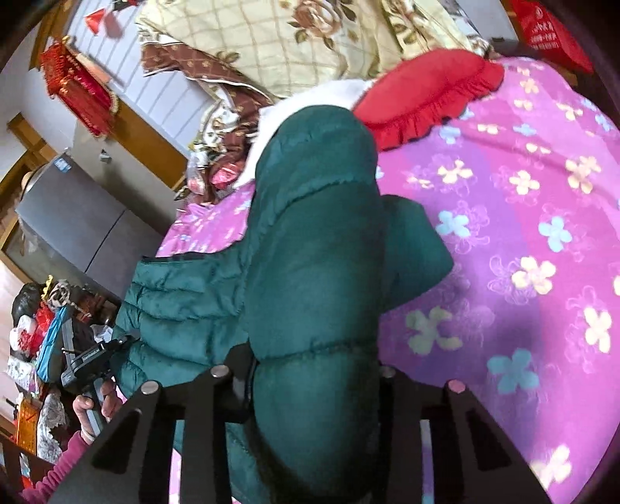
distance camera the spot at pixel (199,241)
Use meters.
The spot at pixel (199,241) sits about 0.673 meters away.
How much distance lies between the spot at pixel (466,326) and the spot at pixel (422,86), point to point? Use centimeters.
Close to 39.8 centimeters.
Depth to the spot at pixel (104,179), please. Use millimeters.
Its depth is about 1389 millimeters.
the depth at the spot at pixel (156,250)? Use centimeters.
147.1 centimeters, roughly.
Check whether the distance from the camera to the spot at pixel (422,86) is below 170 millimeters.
no
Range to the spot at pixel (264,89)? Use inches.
27.2 inches from the camera.
